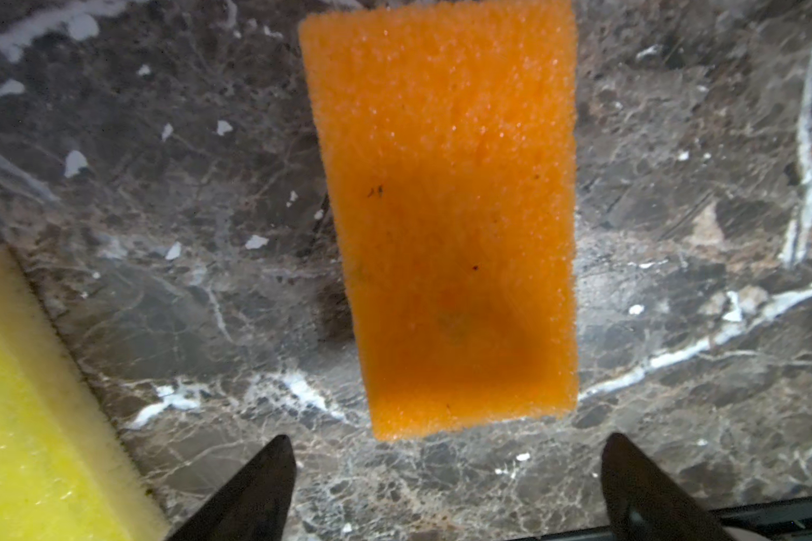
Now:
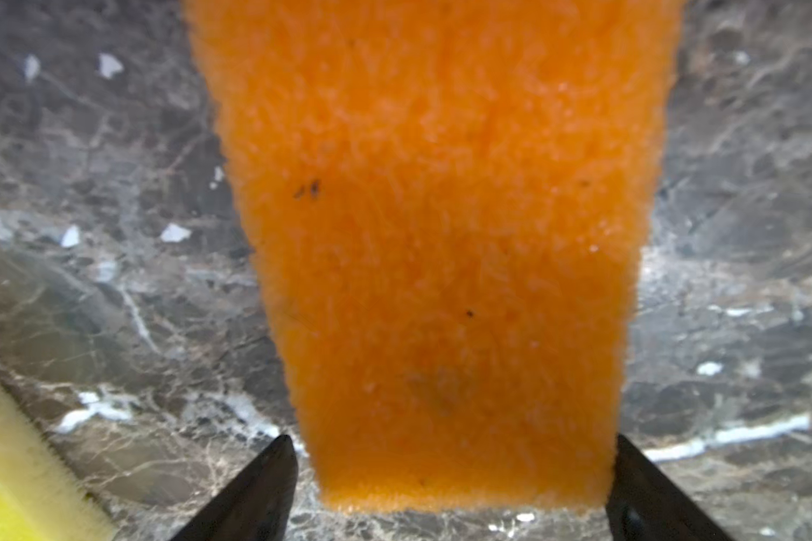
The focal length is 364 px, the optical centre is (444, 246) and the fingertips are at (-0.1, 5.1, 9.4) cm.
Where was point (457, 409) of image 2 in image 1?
[471, 339]
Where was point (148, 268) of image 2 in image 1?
[232, 271]
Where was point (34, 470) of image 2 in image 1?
[112, 463]
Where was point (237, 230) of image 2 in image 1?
[303, 235]
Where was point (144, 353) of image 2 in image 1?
[219, 343]
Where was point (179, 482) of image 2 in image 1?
[234, 465]
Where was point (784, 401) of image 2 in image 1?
[689, 329]
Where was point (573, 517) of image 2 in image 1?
[559, 448]
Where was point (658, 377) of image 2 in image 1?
[603, 320]
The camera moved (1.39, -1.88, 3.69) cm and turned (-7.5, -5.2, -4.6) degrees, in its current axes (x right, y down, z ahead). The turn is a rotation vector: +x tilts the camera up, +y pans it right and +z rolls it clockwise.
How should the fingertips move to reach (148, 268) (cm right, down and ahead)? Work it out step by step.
Same point in image 1: (232, 271)
Lens distortion: small
Corrected for the turn = (232, 271) rotated by (7.5, 5.2, 4.6) degrees = (274, 208)
Disparity in x = 274 - 148 = 126 px
Pixels from centre = 274 - 444 = -170 px
Depth = (focal length * move right - pixels from centre * move ahead) / disparity = (364 * 1.39 - (-170) * 3.69) / 126 = (505.96 - (-627.3)) / 126 = 1133.26 / 126 = 9.0 cm
Right of the camera = (x - centre x) * depth / focal length = (148 - 444) * 9.0 / 364 = -7.3 cm
Down from the camera = (y - centre y) * depth / focal length = (268 - 246) * 9.0 / 364 = 0.5 cm
From the fingertips = (right, down, depth) - fingertips = (-7.3, 0.5, 9.0) - (-0.1, 5.1, 9.4) = (-7.2, -4.6, -0.4) cm
Is that point where the fingertips would close? no
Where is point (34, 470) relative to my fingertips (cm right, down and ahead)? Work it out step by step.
Same point in image 1: (112, 463)
Lens distortion: small
Corrected for the turn = (112, 463) rotated by (7.5, 5.2, 4.6) degrees = (172, 368)
Disparity in x = 172 - 34 = 138 px
Pixels from centre = 172 - 444 = -272 px
Depth = (focal length * move right - pixels from centre * move ahead) / disparity = (364 * 1.39 - (-272) * 3.69) / 138 = (505.96 - (-1003.68)) / 138 = 1509.64 / 138 = 10.9 cm
Right of the camera ~ -12.3 cm
Down from the camera ~ 6.3 cm
From the fingertips = (right, down, depth) - fingertips = (-12.3, 6.3, 10.9) - (-0.1, 5.1, 9.4) = (-12.2, 1.2, 1.5) cm
Is that point where the fingertips would close? no
